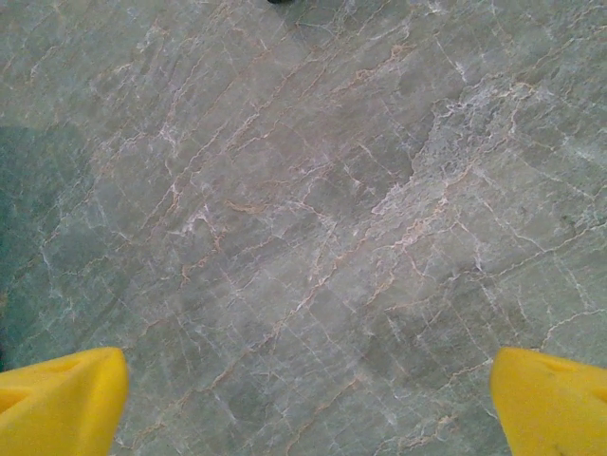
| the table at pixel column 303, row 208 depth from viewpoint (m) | 0.213 |
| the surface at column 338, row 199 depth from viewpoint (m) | 0.206 |
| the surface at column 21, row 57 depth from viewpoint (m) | 0.348 |
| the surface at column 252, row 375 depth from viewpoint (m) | 0.211 |
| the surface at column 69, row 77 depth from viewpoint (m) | 0.315 |
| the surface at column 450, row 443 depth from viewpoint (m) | 0.169 |
